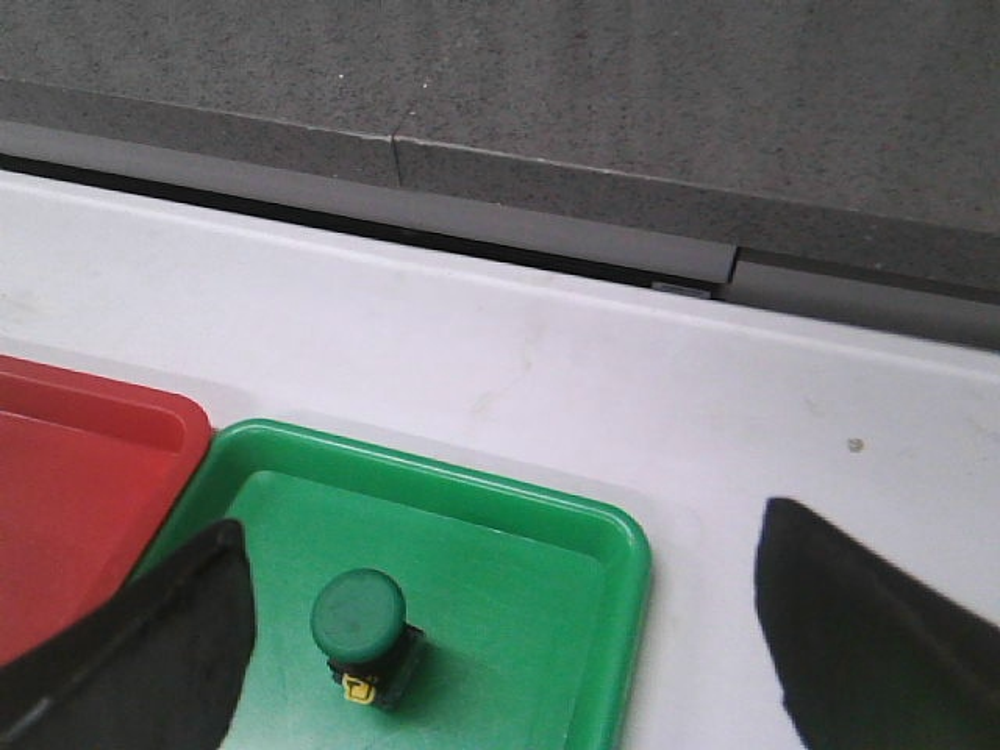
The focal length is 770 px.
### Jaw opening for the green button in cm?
It's about 3.8 centimetres across.

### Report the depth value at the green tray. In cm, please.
Estimated at 40.2 centimetres.

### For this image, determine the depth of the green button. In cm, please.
31.3 centimetres.

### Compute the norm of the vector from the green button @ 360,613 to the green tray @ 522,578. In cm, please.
11.3 centimetres

